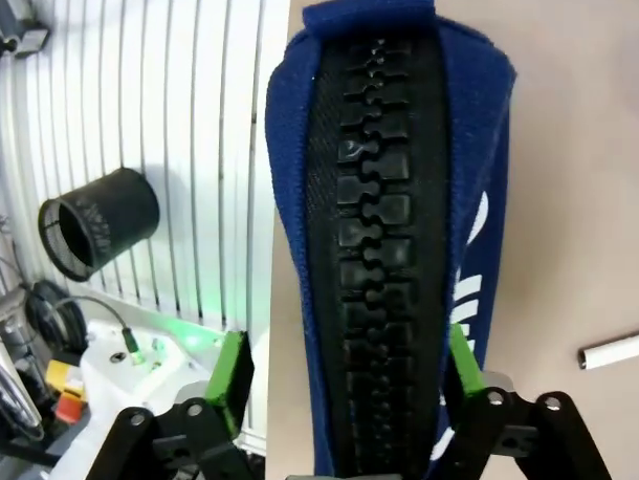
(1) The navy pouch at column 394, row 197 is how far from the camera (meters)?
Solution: 0.068 m
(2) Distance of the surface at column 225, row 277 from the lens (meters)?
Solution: 0.372 m
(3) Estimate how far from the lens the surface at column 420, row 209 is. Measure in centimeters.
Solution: 6.7 cm
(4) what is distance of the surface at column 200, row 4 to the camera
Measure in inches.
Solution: 10.7 in
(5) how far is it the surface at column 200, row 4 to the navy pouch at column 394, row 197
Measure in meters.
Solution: 0.303 m
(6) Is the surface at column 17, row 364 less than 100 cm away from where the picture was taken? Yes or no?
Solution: yes
